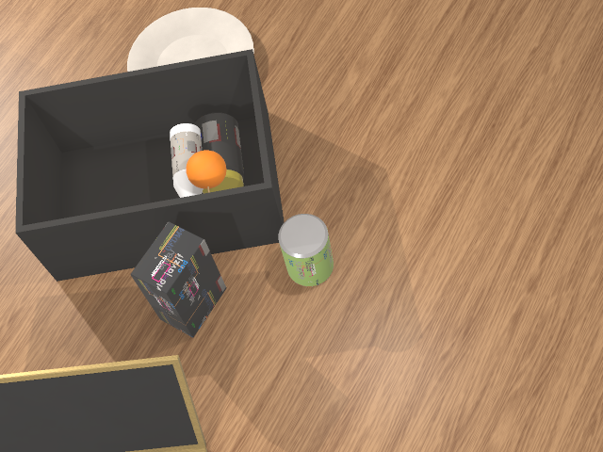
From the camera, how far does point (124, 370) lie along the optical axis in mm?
1162

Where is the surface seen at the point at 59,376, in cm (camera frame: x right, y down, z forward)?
(-32.0, 19.9, 116.7)

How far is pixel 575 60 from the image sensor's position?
1524 millimetres

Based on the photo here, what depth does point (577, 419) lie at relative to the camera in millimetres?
1235

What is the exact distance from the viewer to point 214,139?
4.707ft

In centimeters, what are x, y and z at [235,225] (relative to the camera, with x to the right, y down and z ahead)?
(-10.2, -0.1, 135.3)

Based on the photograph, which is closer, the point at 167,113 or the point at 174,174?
the point at 174,174

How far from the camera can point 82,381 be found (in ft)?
3.851

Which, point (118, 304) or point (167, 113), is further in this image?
point (167, 113)

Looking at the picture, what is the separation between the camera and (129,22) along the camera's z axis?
66.20 inches

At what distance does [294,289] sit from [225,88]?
1.164 feet

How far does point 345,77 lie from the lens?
156.2 cm

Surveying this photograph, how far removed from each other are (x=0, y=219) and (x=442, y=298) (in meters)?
0.754

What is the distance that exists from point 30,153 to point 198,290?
0.354 meters

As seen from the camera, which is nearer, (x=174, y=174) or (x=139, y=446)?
(x=139, y=446)

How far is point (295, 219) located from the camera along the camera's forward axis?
51.60 inches

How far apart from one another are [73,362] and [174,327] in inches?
6.51
